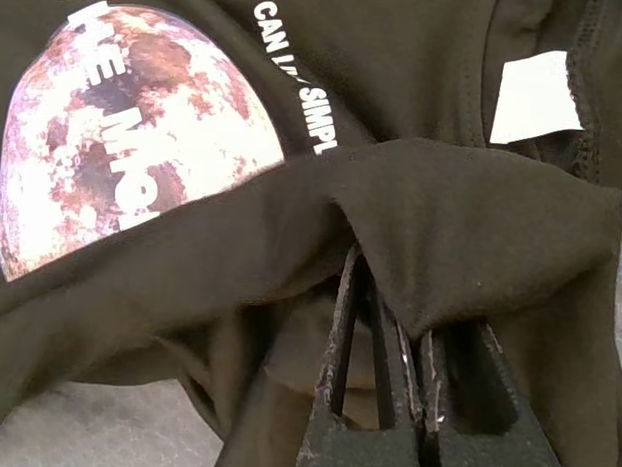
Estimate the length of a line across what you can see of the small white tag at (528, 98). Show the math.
True span ≈ 2.4 cm
Opposite edges: (521, 59), (536, 136)
Span in pixels = √((536 − 521)² + (136 − 59)²) = 78 px
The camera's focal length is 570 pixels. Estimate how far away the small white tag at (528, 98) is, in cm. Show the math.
Depth = focal length × true span ÷ span in pixels = 570 × 2.4 ÷ 78 = 17.5 cm
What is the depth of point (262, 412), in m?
0.166
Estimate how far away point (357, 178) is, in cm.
12.9
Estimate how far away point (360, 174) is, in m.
0.130
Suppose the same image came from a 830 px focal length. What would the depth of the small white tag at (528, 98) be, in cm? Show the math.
Depth = focal length × true span ÷ span in pixels = 830 × 2.4 ÷ 78 = 25.5 cm
